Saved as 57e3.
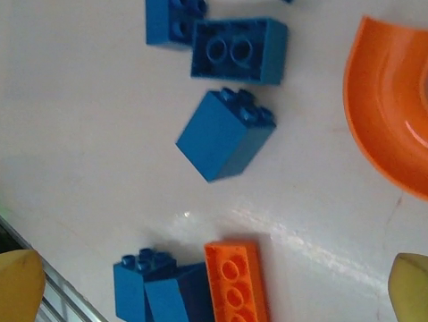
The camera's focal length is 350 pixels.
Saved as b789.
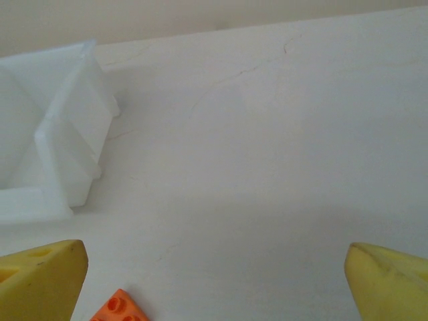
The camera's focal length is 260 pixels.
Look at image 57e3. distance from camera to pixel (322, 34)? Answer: 17.2 centimetres.
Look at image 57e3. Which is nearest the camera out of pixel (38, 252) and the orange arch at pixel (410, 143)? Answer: The orange arch at pixel (410, 143).
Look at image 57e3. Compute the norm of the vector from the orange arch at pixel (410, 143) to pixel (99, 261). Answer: 26.7 centimetres.
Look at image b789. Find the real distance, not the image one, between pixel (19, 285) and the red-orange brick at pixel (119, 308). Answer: 11.8 centimetres.
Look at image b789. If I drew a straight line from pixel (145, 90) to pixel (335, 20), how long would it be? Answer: 27.3 centimetres.
